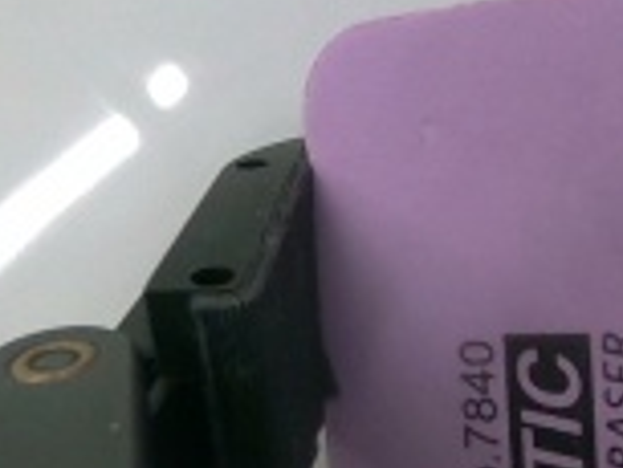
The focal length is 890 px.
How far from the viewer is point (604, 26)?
0.079 meters

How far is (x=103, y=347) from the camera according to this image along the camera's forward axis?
0.083 metres

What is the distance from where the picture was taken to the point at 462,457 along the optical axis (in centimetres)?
8.3

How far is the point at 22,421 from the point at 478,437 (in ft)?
0.128

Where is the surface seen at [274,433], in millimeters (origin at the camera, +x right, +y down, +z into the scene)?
(-3, 18, 81)

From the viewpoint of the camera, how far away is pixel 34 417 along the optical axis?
0.074 m

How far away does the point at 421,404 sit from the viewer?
86mm

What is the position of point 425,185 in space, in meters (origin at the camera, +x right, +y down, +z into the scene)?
(0.011, -0.005, 0.087)

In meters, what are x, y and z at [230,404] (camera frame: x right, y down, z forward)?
(-0.007, 0.015, 0.080)

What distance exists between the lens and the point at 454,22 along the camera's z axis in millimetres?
87

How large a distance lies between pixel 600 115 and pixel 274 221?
33 mm

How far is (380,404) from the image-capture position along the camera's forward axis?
89mm

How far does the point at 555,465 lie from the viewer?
80mm

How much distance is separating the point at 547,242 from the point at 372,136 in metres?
0.021

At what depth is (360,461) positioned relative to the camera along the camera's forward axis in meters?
0.090

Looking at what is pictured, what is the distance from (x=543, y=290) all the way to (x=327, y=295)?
0.078 ft

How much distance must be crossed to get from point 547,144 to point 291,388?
0.033 metres
